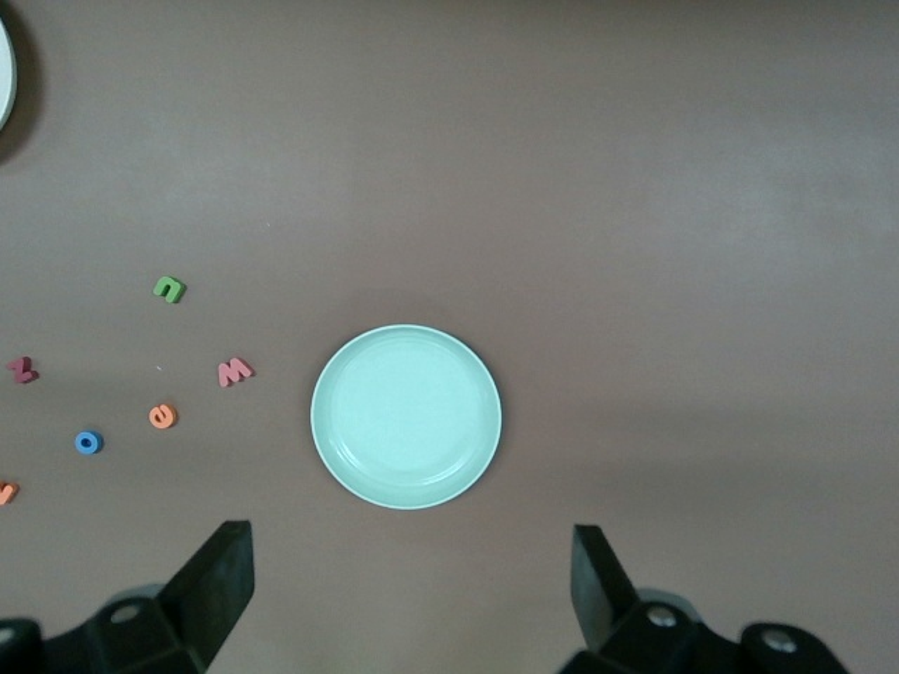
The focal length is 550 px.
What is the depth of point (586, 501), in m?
0.600
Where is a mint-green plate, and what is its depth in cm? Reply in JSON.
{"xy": [408, 417], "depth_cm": 58.4}
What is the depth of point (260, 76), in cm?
54.4
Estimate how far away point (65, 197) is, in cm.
56.2
